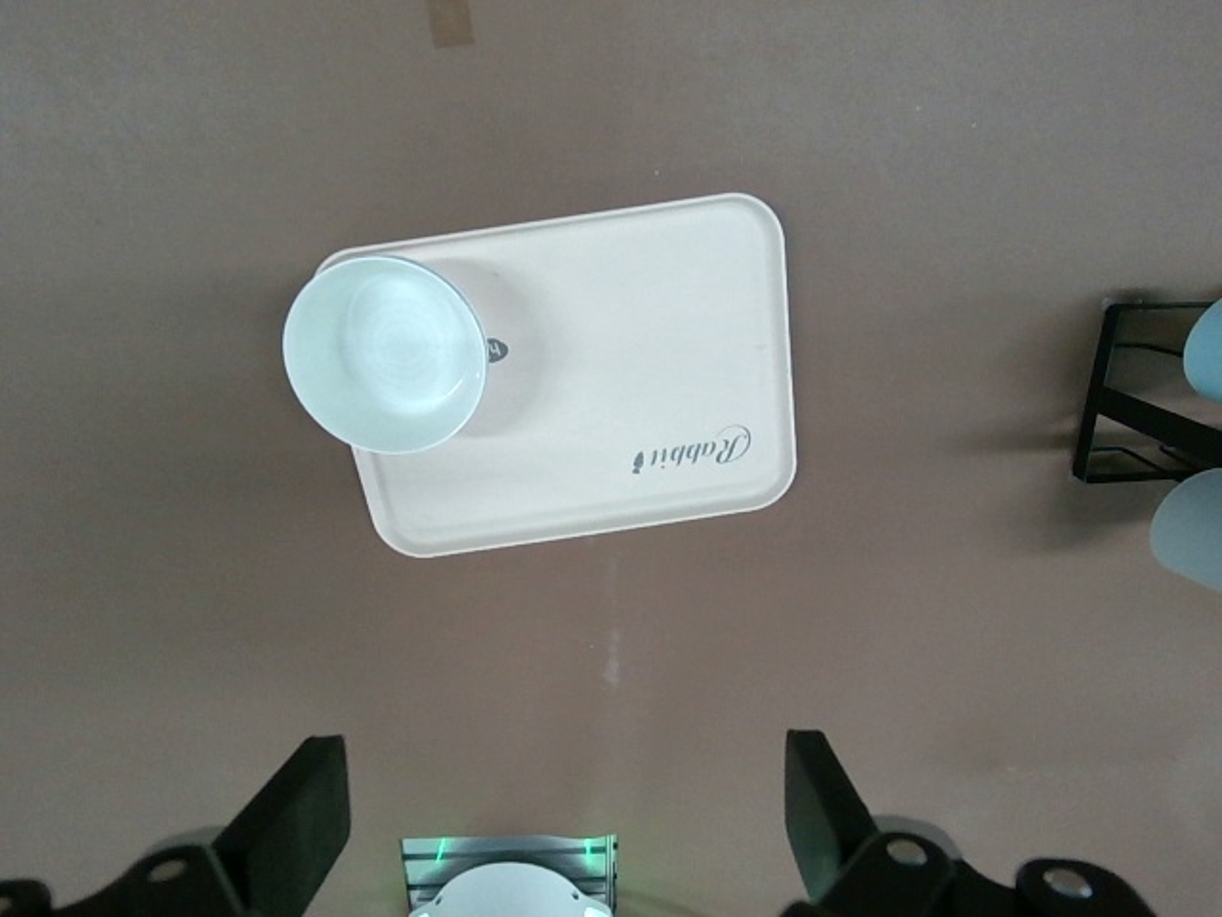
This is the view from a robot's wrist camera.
Operator: Confirm or deny: the light blue cup located at (384, 342) is wider than 9 centimeters. Answer yes or no.
Robot: yes
Operator: What distance is the light blue cup located at (384, 342) from the camera at in centimetres? A rough figure will do. Digits only.
Robot: 48
